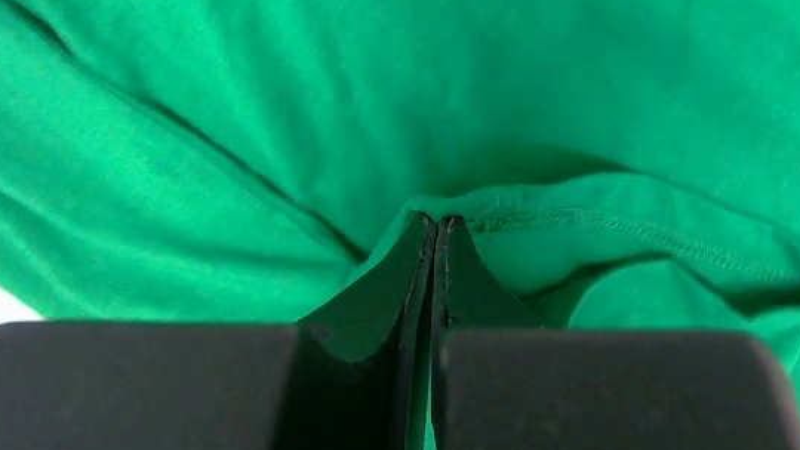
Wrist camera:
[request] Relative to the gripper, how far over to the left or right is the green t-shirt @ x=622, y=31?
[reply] Approximately 0.051 metres right.
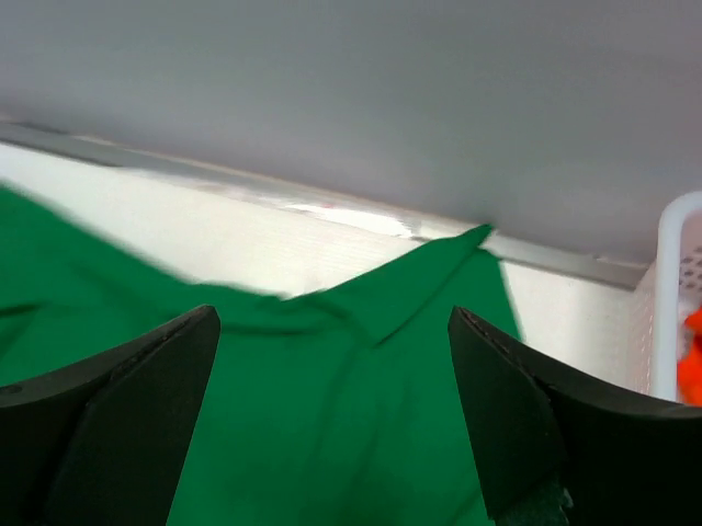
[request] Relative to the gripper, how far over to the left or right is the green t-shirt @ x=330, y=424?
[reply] Approximately 0.010 metres left.
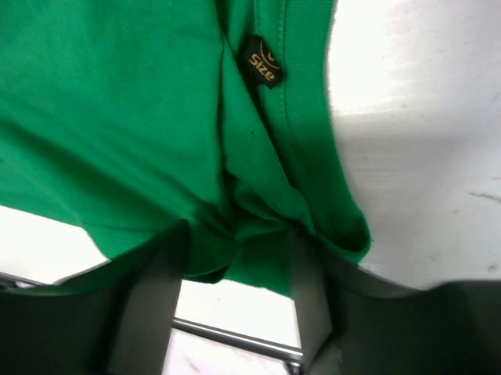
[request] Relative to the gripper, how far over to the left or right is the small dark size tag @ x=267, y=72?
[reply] Approximately 0.012 metres right.
